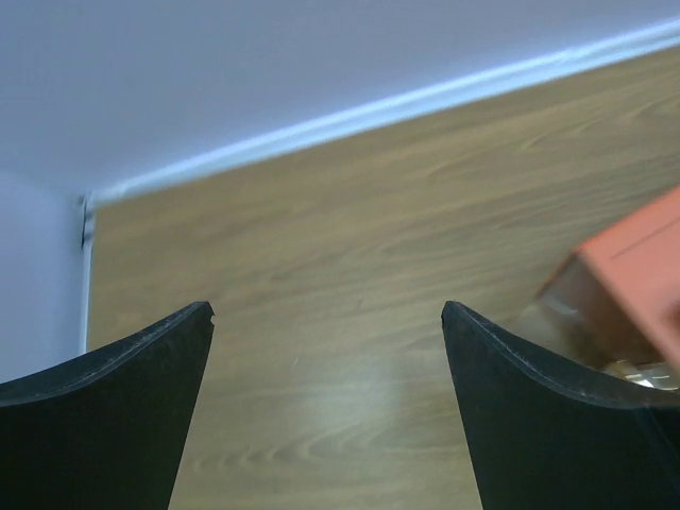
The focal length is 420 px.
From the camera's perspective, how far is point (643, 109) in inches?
14.83

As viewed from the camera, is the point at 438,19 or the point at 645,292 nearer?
the point at 645,292

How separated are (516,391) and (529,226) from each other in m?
0.32

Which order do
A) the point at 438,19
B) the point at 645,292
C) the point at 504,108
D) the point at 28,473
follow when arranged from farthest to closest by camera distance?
the point at 504,108 → the point at 438,19 → the point at 645,292 → the point at 28,473

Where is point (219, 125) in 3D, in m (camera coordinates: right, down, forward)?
(-0.136, -0.148, 0.456)

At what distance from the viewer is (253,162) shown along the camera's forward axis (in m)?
0.48

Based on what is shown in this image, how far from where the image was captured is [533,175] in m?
0.39

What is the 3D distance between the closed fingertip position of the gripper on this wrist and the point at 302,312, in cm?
26.9

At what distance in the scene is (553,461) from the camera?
7.3 centimetres

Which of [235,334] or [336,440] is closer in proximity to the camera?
[336,440]

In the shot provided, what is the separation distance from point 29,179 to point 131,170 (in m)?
0.12

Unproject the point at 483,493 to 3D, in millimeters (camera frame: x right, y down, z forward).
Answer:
(37, 62, 109)

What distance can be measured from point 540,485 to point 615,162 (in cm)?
38.3

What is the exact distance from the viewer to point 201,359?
140mm

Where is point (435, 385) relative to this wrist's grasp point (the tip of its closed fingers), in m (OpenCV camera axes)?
(0.087, 0.090, 0.213)

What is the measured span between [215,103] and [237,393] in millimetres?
293

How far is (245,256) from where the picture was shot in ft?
1.47

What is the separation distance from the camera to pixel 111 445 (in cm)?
8.6

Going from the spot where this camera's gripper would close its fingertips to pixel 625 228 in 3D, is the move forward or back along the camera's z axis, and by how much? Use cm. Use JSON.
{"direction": "forward", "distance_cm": 6.9}

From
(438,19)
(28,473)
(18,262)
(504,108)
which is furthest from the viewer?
(18,262)

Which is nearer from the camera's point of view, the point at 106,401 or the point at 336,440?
the point at 106,401

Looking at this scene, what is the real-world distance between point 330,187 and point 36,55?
0.909 feet

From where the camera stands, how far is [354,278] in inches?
16.07

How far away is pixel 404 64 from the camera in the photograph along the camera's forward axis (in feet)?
1.34

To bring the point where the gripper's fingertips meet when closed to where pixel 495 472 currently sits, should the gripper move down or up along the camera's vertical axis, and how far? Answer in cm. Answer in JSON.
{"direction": "down", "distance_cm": 3.3}

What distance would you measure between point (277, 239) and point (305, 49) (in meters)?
0.19

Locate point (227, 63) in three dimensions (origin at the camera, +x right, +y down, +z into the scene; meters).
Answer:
(-0.104, -0.179, 0.376)
